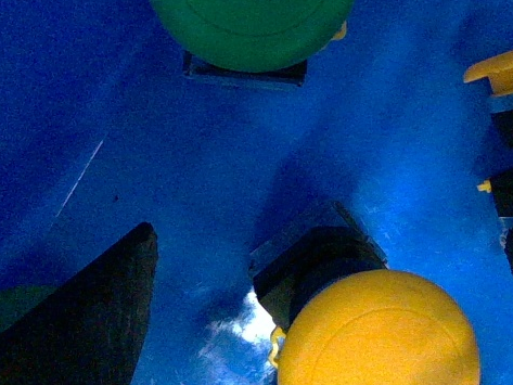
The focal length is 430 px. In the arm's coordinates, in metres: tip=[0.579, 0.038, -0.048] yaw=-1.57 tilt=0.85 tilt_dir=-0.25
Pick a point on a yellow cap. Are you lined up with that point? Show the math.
Yellow cap: pixel (383, 331)
Spot straight below the gripper: (278, 239)
Offset right in the image ≈ 0.003 m
Offset up in the image ≈ -0.019 m
Image right, in the arm's axes = (cos(yaw), sin(yaw)) = (cos(-1.57), sin(-1.57)) = (0.001, -1.000)
Image up, in the arm's axes = (-sin(yaw), cos(yaw)) = (1.000, 0.001)
Move = offset right * image right + offset up * image up = 0.003 * (0.001, -1.000) + (-0.019) * (1.000, 0.001) = (-0.019, -0.003) m
Goal = tip + move = (0.579, 0.038) + (-0.019, -0.003) = (0.560, 0.035) m
Distance to move = sqrt((-0.019)^2 + (-0.003)^2) = 0.019 m
Lined up (within 0.02 m)? 0.019 < 0.02, so yes
